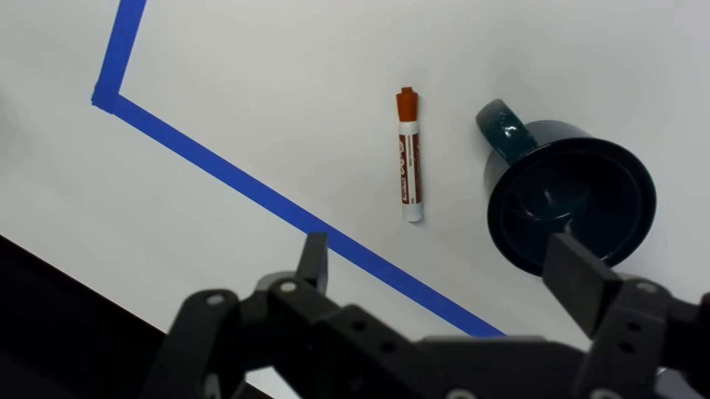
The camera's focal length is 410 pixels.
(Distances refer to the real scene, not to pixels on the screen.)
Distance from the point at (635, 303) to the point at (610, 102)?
27.3 centimeters
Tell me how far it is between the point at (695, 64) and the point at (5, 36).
Just about 61.7 centimeters.
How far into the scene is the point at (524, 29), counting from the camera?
I'd estimate 31.6 centimeters.
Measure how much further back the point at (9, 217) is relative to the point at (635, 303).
The point at (9, 217) sits 39.4 centimeters further back.
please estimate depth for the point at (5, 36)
The point at (5, 36) sits about 40.9 centimeters away.
